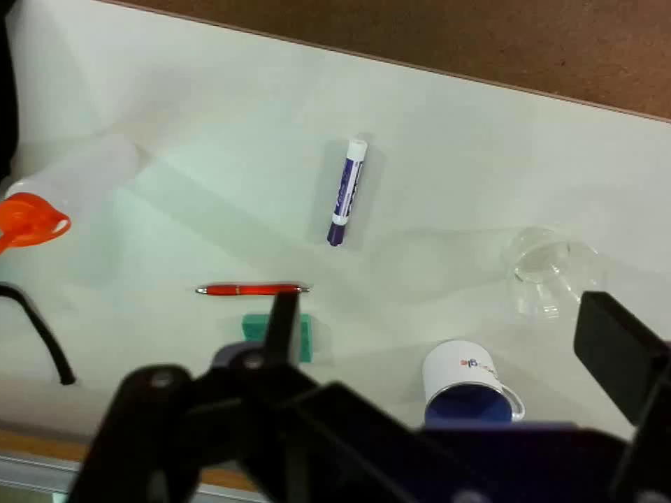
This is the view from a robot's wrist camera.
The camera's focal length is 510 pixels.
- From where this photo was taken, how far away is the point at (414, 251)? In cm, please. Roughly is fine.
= 58
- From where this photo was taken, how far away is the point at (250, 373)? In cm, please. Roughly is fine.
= 11
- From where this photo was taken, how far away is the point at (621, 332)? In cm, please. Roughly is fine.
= 13
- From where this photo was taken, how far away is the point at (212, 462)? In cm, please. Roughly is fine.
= 12
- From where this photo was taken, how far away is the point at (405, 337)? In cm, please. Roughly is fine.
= 64
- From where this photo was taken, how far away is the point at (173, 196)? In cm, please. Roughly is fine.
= 57
